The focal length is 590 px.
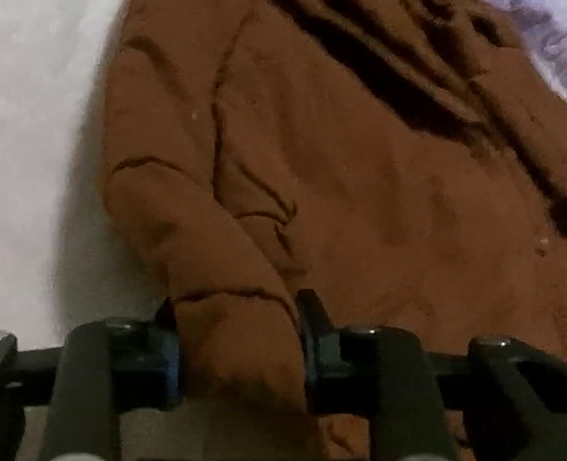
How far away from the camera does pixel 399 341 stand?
0.099 metres

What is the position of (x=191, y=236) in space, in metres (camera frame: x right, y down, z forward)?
(-0.021, 0.002, 0.134)

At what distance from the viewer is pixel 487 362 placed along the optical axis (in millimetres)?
91

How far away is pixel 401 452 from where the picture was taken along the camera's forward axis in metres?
0.067

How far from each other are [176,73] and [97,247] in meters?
0.068

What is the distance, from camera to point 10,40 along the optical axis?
160 millimetres

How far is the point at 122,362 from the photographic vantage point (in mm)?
96

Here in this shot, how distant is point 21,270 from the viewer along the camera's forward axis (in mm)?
135

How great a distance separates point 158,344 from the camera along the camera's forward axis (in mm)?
102

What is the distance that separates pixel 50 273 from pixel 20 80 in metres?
0.061

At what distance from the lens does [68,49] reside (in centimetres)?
17.7

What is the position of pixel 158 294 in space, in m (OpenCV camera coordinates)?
(-0.035, 0.018, 0.162)

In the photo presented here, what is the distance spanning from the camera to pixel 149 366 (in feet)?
0.319

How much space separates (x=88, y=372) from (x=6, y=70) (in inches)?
4.42

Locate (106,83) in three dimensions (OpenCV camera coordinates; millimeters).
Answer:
(-56, -46, 175)
